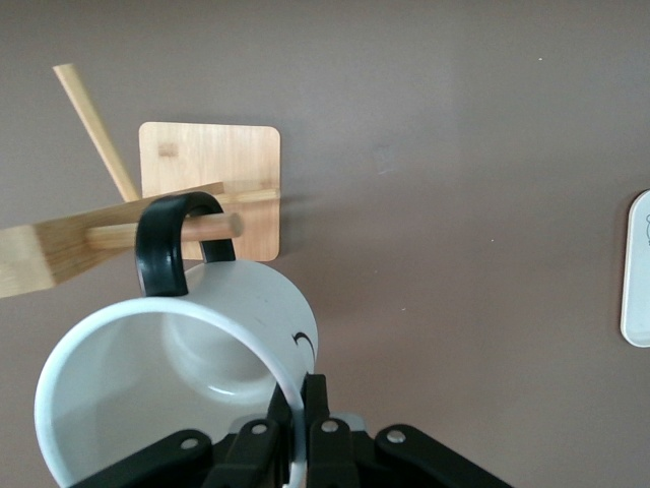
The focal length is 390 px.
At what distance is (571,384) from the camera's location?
0.553 meters

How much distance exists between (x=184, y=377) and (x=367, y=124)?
0.354 meters

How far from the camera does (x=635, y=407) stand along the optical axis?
22.32 inches

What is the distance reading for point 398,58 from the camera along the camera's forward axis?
17.72 inches

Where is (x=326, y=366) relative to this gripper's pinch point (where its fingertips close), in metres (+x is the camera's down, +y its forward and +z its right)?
(0.096, 0.362, 0.008)

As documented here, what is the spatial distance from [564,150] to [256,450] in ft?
1.704

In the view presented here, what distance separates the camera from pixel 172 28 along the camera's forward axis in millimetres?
431

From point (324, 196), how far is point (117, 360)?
340mm

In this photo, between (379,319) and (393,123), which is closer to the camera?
(393,123)

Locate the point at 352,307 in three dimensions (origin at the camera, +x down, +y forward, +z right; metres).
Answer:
(0.076, 0.511, 0.032)

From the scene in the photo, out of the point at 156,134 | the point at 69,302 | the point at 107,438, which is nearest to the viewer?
the point at 107,438

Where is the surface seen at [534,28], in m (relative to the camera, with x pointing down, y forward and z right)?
(-0.254, 0.451, 0.239)

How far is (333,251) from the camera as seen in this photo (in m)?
0.494

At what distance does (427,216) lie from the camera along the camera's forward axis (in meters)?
0.491

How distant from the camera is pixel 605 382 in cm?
55.6

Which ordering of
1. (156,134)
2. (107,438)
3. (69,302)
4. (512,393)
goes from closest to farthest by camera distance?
(107,438) < (156,134) < (69,302) < (512,393)

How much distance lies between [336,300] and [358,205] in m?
0.124

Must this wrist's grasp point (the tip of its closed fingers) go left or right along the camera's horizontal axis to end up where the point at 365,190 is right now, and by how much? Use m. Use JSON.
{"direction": "right", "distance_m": 0.055}

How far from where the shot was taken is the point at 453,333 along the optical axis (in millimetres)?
527

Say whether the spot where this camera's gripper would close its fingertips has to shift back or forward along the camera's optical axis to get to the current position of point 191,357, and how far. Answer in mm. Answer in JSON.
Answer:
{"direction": "forward", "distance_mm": 50}

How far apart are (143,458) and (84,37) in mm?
485

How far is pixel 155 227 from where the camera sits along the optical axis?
132 mm

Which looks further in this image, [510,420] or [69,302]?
[510,420]

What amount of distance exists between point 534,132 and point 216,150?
15.05 inches

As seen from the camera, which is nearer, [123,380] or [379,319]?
[123,380]

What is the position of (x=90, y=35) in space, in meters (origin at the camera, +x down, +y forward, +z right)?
(-0.234, 0.427, -0.260)

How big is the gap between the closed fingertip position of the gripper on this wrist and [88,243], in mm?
115
